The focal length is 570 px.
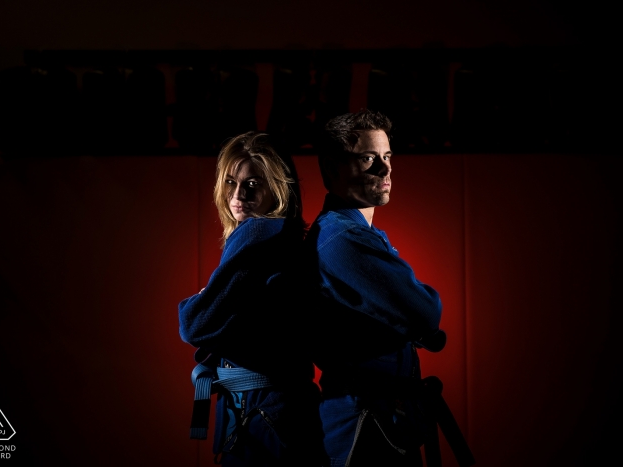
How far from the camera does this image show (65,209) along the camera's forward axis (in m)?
2.40

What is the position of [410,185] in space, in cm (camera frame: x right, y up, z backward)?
(42, 20, -238)

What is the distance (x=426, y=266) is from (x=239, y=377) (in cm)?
95

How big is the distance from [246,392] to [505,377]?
1148 millimetres

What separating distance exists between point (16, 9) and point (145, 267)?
1325mm

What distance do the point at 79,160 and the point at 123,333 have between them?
2.45ft

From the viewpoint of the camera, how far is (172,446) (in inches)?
93.7

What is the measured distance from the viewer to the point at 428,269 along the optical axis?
236 centimetres

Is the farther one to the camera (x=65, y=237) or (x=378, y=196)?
(x=65, y=237)

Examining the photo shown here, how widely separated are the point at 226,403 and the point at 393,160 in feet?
3.88

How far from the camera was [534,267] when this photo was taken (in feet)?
7.73

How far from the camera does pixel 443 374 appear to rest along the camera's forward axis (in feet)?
7.69

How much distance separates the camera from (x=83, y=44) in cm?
256

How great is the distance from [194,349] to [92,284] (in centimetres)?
50

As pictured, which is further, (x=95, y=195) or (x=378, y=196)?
(x=95, y=195)

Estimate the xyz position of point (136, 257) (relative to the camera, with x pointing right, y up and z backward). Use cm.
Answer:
(-73, -10, -239)

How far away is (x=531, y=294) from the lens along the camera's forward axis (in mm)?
2353

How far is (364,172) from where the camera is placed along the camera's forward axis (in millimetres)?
1878

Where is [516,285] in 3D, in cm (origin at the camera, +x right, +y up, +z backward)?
(85, -22, -235)

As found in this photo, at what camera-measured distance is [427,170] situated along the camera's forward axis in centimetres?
238
